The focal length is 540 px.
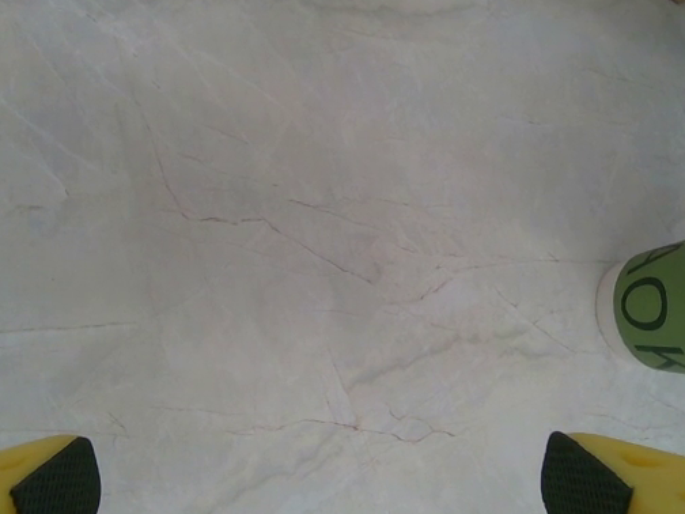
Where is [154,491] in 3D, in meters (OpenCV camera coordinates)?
(-0.074, 0.093, 0.205)

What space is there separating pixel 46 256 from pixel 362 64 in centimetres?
17.6

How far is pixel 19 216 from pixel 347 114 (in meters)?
0.155

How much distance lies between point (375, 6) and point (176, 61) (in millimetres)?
113

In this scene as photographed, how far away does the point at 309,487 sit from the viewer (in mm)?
229

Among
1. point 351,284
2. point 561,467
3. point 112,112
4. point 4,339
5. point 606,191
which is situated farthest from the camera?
point 606,191

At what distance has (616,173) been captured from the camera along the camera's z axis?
331 millimetres

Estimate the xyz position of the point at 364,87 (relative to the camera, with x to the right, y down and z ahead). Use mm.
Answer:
(11, -86, 274)

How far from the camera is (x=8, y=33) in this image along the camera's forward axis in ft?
0.700

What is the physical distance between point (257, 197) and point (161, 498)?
0.132 m

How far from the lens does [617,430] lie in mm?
297

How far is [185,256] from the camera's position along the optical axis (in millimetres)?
226

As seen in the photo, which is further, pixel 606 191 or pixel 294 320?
pixel 606 191

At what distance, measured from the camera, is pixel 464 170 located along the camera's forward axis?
28.8 cm

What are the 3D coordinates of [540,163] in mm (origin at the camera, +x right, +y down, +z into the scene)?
(112, -53, 310)

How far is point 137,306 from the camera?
21.5cm

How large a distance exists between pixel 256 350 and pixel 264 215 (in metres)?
0.060

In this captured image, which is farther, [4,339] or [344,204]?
[344,204]

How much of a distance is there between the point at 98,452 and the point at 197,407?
4.1cm

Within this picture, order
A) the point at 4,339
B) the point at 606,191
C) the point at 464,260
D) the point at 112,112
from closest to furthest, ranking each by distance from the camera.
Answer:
1. the point at 4,339
2. the point at 112,112
3. the point at 464,260
4. the point at 606,191

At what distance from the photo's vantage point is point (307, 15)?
10.58 inches

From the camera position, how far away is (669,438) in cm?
31.0

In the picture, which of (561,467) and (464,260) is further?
(464,260)
